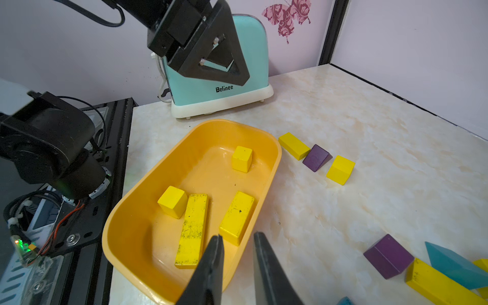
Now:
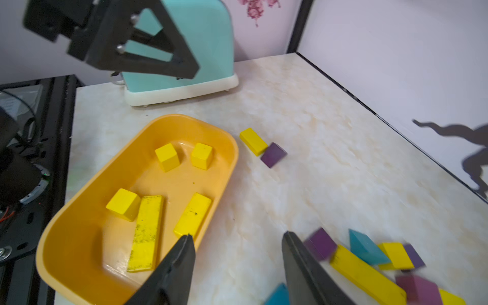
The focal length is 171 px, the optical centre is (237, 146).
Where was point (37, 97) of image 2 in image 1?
[104, 116]
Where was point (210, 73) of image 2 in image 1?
[247, 85]
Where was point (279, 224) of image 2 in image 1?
[333, 230]
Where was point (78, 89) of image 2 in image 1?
[134, 108]
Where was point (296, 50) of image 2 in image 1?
[329, 61]
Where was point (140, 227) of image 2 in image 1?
[188, 223]
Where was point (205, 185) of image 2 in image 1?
[246, 187]
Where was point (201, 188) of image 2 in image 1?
[243, 189]
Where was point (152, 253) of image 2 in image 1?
[198, 249]
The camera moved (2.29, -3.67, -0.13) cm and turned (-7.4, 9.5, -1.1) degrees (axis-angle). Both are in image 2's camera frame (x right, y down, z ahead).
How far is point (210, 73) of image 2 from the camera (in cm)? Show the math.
Same point in image 1: (247, 85)
Lens distortion: small, but non-square pixels can throw off triangulation
Depth by eye ~ 40.6 cm
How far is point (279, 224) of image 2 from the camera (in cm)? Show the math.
Same point in image 1: (333, 230)
Lens distortion: small, but non-square pixels can throw off triangulation
Depth by eye ~ 27.7 cm
